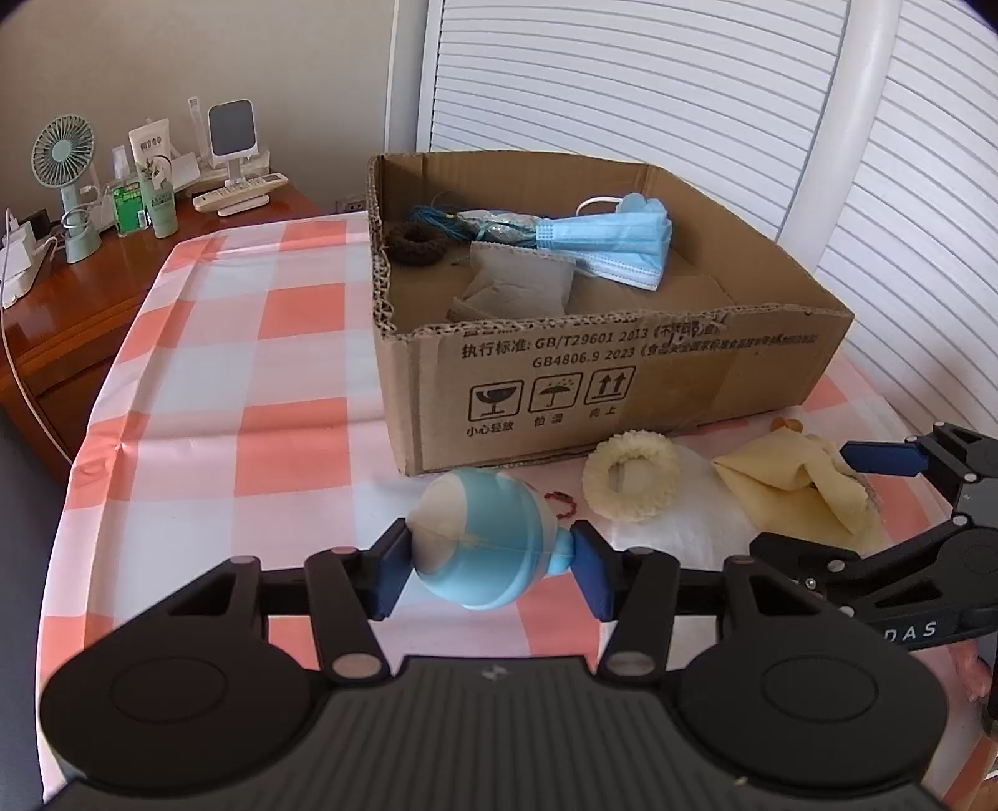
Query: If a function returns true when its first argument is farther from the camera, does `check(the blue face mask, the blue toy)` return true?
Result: Yes.
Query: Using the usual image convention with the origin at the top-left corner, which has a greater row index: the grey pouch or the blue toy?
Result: The blue toy.
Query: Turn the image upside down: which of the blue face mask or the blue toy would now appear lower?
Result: The blue face mask.
